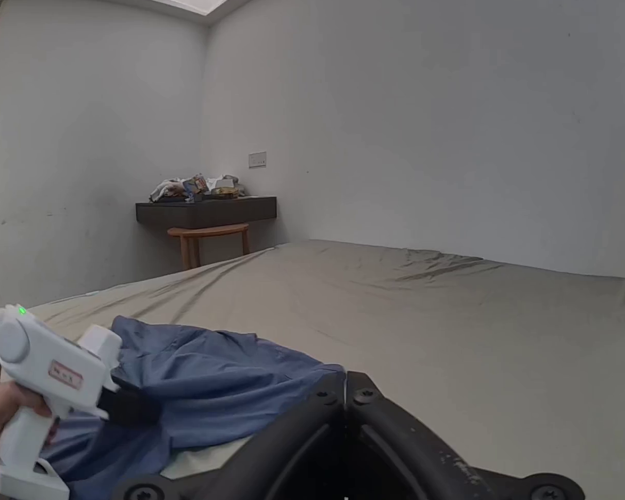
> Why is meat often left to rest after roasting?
Resting helps the meat keep its juices when it is cut.
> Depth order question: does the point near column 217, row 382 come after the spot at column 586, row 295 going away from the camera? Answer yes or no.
No.
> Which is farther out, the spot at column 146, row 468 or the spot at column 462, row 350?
spot at column 462, row 350
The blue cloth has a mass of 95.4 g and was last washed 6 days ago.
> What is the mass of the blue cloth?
95.4 g
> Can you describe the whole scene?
A bed with a wrinkled plain sheet fills much of a room with bare pale walls, and a rumpled blue cloth lies near the front. A white device held by a hand is on the left, and black gripper jaws are at the bottom. In the far corner, a wooden stool sits beneath a dark shelf holding assorted items.
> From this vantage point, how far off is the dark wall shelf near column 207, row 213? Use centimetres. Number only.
151.1
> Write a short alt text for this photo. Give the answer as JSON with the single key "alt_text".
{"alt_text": "A crumpled blue cloth on a bed with a plain sheet, with a white hand-held device on the left and a black gripper in the foreground."}
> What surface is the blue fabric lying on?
It is lying on a bed covered with a plain beige-grey sheet.
